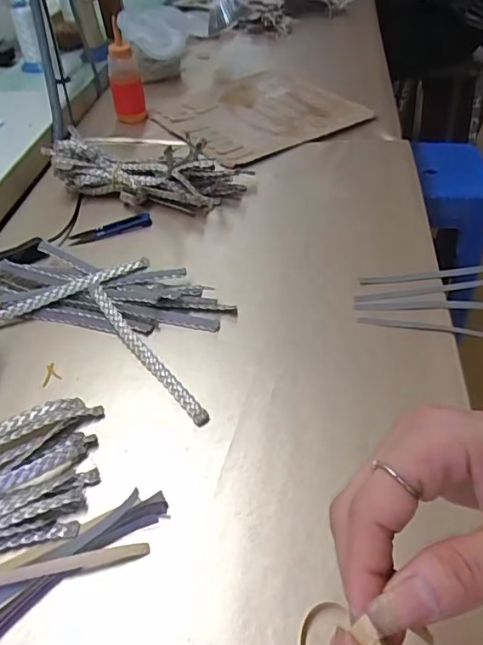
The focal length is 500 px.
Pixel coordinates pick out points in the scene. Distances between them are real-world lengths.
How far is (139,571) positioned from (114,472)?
0.079 meters

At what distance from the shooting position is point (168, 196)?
0.617 meters

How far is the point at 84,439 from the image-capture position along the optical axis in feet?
1.315

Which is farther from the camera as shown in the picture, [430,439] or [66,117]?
[66,117]

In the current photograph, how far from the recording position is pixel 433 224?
3.867 ft

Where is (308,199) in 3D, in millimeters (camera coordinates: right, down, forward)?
(87, -160, 649)

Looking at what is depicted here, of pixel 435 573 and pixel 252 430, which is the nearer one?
pixel 435 573

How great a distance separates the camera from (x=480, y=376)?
4.136 feet

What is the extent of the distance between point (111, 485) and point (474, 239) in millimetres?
1131

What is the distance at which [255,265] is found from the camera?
556 millimetres

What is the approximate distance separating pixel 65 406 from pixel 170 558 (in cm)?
15.8

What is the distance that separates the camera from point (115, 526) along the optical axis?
350 mm

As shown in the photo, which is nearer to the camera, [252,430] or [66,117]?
[252,430]

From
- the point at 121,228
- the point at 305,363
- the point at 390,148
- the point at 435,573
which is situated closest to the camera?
the point at 435,573

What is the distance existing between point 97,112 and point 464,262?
971mm

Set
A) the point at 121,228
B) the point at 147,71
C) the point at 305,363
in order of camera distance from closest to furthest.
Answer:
1. the point at 305,363
2. the point at 121,228
3. the point at 147,71

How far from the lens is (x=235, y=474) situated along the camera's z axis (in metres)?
0.383

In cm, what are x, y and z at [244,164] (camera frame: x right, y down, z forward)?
(0.4, -21.8, 68.8)

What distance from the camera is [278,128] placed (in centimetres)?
77.3

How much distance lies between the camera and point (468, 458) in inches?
6.82

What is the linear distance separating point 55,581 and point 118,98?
70.8 centimetres

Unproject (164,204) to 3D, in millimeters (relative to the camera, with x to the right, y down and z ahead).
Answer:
(-98, -151, 636)

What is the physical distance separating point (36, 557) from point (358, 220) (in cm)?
48.0
